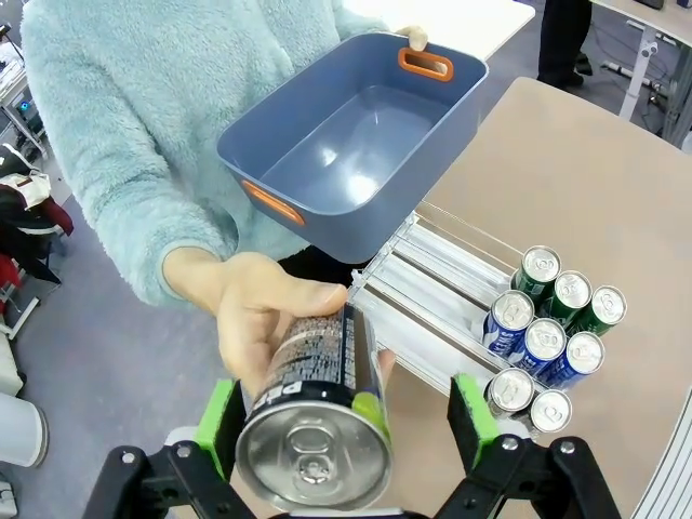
Question: distance camera the dark can at (315,415)
1: 7.3 centimeters
2: 11.2 centimeters
Answer: 2: 11.2 centimeters

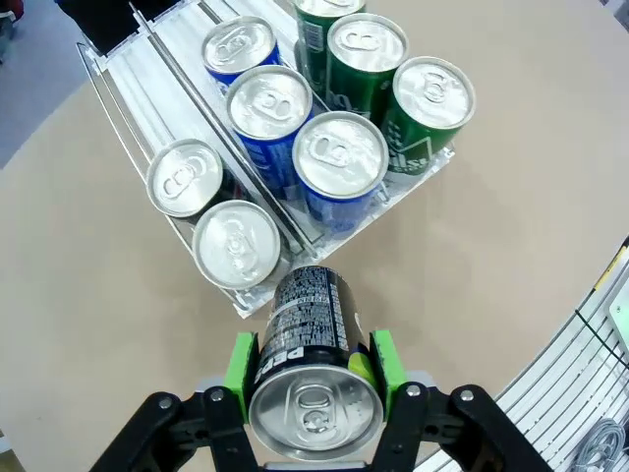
Question: distance camera the spot at pixel (529,292)
1: 44.4 centimeters
2: 31.6 centimeters
3: 22.5 centimeters
4: 62.4 centimeters
Answer: 2: 31.6 centimeters

